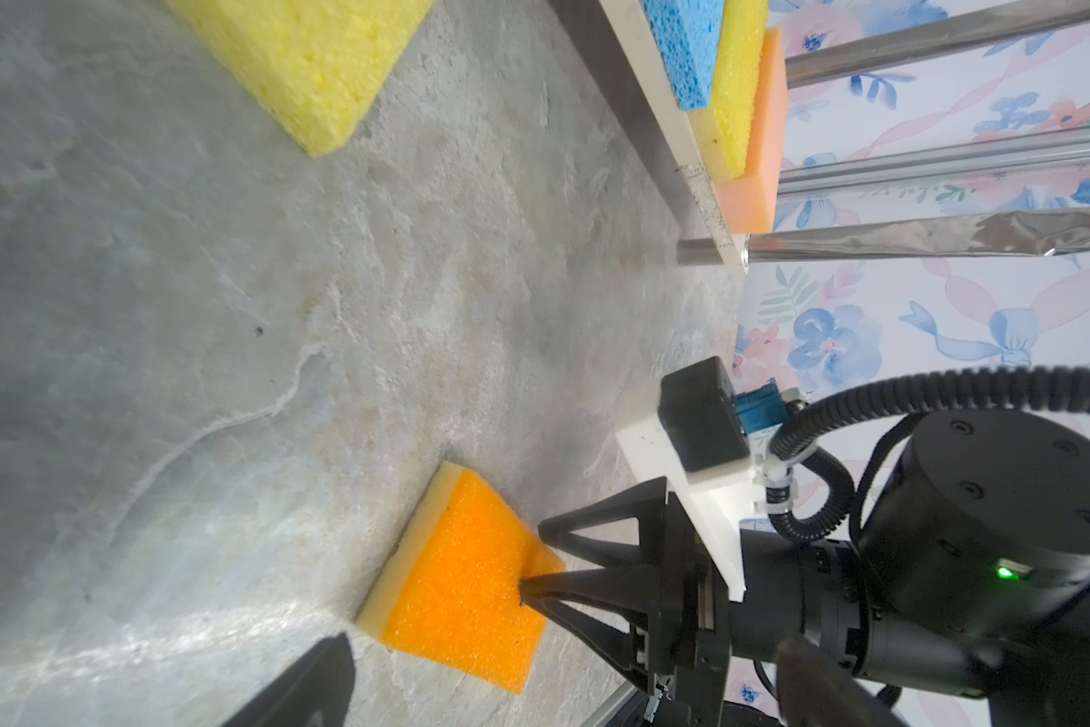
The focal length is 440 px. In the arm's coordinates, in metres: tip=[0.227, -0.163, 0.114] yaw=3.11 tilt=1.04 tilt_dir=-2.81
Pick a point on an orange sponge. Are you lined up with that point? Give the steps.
Orange sponge: pixel (462, 588)
Going straight down, the gripper lands at: (292, 541)
Error right in the picture ~ 0.058 m
Error up in the picture ~ -0.039 m
Picture right, in the arm's axes = (cos(yaw), sin(yaw)) = (cos(3.11), sin(3.11)) = (-1.000, 0.032)
Picture up, in the arm's axes = (-sin(yaw), cos(yaw)) = (-0.032, -1.000)
Move = error right * picture right + error up * picture up = 0.058 * (-1.000, 0.032) + (-0.039) * (-0.032, -1.000) = (-0.057, 0.041) m
Target = tip + move = (0.227, -0.163) + (-0.057, 0.041) = (0.170, -0.122) m
Length of the move = sqrt((-0.057)**2 + 0.041**2) = 0.070 m
Lined up (within 0.02 m)? 0.070 >= 0.02, so no
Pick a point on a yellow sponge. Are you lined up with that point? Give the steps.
Yellow sponge: pixel (311, 61)
Going straight down, the gripper lands at: (292, 541)
Error right in the picture ~ 0.007 m
Error up in the picture ~ 0.134 m
Picture right, in the arm's axes = (cos(yaw), sin(yaw)) = (cos(3.11), sin(3.11)) = (-1.000, 0.032)
Picture up, in the arm's axes = (-sin(yaw), cos(yaw)) = (-0.032, -1.000)
Move = error right * picture right + error up * picture up = 0.007 * (-1.000, 0.032) + 0.134 * (-0.032, -1.000) = (-0.011, -0.134) m
Target = tip + move = (0.227, -0.163) + (-0.011, -0.134) = (0.216, -0.297) m
Length of the move = sqrt((-0.011)**2 + (-0.134)**2) = 0.134 m
Lined up (within 0.02 m)? 0.134 >= 0.02, so no
